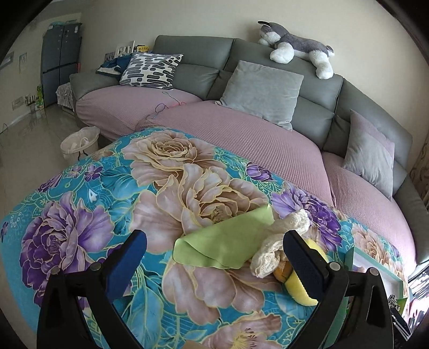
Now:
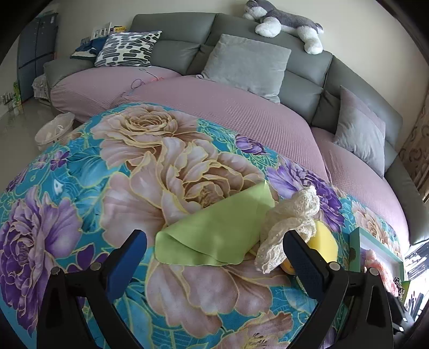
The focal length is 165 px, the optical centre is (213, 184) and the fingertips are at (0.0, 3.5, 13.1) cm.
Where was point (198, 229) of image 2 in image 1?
[208, 239]
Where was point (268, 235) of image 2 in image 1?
[261, 246]
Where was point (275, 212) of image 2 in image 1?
[269, 229]
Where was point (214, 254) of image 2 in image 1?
[219, 259]
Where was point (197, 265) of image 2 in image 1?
[205, 267]
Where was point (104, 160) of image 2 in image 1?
[135, 179]
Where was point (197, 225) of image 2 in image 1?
[208, 236]
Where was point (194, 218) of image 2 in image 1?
[206, 231]
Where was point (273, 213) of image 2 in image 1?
[267, 230]
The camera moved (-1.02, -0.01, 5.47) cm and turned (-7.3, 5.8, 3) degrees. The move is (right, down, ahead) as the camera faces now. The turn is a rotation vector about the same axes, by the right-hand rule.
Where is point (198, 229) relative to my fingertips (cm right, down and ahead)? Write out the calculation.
Same point in image 1: (208, 239)
Lens distortion: too large to triangulate
Depth: about 18.4 cm
Right of the camera: about -1.8 cm
Down from the camera: about 5.2 cm
Offset = (right, down, depth) - fingertips = (-1.8, 5.2, 18.4) - (0.0, 3.5, 13.1) = (-1.8, 1.7, 5.3) cm
Is that point where the fingertips would close? no
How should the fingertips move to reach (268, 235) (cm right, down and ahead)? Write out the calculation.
Same point in image 1: (261, 246)
Lens distortion: small
Without the rotation = (261, 246) rotated by (7.3, -5.8, -3) degrees = (244, 220)
Shift in x = 244 - 268 = -24 px
Pixels from centre = 244 - 213 = 31 px
Depth = (focal length * move right - pixels from centre * move ahead) / shift = (165 * (-1.02) - 31 * 5.47) / (-24) = (-168.3 - 169.57) / (-24) = -337.87 / (-24) = 14.1 cm
Right of the camera: about 5.1 cm
Down from the camera: about 4.7 cm
Offset = (right, down, depth) - fingertips = (5.1, 4.7, 14.1) - (0.0, 3.5, 13.1) = (5.1, 1.2, 1.0) cm
Is that point where the fingertips would close? no
